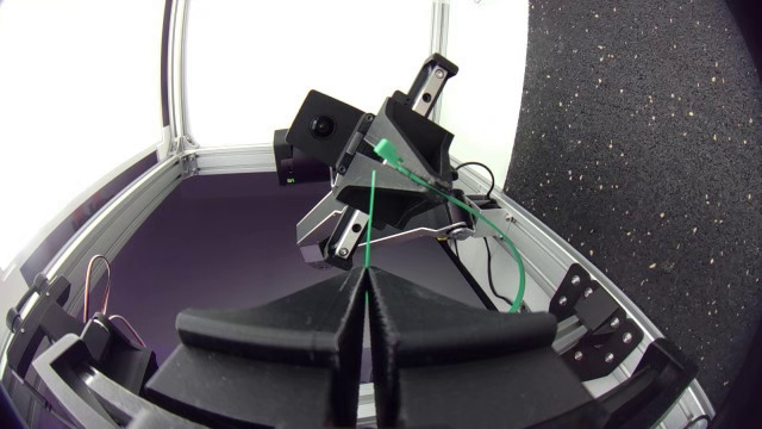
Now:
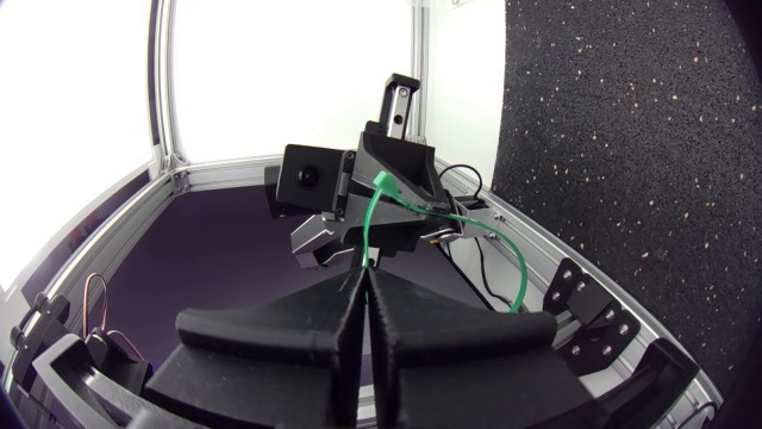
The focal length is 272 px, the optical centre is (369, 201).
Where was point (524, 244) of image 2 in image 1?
[534, 247]
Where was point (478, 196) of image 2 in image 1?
[490, 195]
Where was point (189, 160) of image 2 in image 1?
[199, 143]
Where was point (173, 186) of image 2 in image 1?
[181, 168]
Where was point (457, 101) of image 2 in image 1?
[474, 100]
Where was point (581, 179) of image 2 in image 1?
[595, 186]
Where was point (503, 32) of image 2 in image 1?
[524, 35]
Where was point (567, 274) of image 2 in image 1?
[575, 280]
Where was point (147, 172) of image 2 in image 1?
[155, 153]
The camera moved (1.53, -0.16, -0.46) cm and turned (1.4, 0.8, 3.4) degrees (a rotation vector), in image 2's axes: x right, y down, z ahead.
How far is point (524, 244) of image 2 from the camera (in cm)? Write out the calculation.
Match in image 1: (534, 247)
Lens distortion: too large to triangulate
Estimated depth ≈ 38.3 cm
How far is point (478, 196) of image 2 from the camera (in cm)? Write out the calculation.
Match in image 1: (490, 195)
Lens distortion: too large to triangulate
Estimated depth ≈ 49.6 cm
